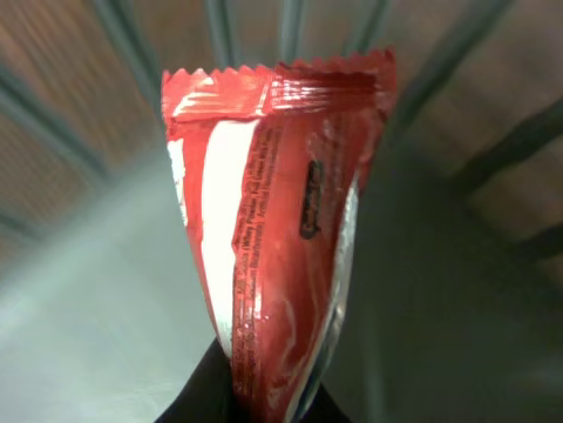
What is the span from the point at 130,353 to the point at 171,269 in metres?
0.041

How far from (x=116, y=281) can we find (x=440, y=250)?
154 mm

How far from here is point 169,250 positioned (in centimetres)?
17.7

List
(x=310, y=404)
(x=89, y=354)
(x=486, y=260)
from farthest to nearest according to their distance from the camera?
1. (x=486, y=260)
2. (x=89, y=354)
3. (x=310, y=404)

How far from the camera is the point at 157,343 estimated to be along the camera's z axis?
167mm

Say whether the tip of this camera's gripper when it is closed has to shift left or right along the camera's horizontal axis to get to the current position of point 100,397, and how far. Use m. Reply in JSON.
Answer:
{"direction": "left", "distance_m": 0.071}

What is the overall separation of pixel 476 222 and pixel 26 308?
219mm

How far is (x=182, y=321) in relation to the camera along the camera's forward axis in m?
0.170

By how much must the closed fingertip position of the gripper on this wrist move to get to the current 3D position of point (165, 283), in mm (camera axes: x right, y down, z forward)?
(-45, 0, 79)

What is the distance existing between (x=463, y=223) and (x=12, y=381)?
0.223 m

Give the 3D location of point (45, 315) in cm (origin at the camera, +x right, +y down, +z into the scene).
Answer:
(-11.0, 4.9, 16.8)

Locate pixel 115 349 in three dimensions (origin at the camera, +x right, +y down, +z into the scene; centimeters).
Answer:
(-7.5, 6.2, 16.5)

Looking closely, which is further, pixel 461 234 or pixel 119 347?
pixel 461 234

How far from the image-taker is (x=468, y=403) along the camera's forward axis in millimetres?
174

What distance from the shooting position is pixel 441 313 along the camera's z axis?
181mm

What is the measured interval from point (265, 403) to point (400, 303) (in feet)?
0.429

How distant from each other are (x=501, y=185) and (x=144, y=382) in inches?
7.61

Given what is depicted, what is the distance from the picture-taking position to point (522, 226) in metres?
0.193

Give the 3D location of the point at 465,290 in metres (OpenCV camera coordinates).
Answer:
(0.085, 0.037, 0.184)

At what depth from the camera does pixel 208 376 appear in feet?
0.220

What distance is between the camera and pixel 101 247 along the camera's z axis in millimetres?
176

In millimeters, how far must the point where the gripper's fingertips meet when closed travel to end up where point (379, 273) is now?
104

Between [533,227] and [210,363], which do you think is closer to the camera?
[210,363]

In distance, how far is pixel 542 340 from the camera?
18.2 centimetres

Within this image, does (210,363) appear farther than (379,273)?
No

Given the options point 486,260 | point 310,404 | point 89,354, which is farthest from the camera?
point 486,260

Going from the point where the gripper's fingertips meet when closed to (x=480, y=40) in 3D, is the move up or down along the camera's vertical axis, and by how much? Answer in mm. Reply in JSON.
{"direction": "up", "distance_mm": 126}
